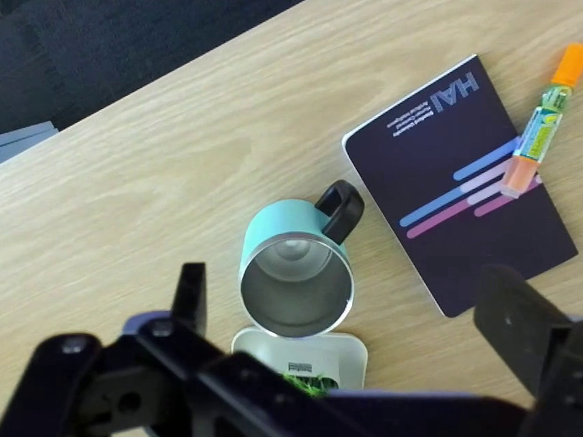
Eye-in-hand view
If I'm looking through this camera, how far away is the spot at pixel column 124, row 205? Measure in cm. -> 48.7 centimeters or so.
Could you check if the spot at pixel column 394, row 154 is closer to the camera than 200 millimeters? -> No
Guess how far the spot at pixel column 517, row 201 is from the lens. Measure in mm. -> Somewhere near 478 millimeters.
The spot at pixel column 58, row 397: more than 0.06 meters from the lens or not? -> Yes
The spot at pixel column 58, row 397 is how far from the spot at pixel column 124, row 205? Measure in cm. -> That's roughly 42.0 centimeters.
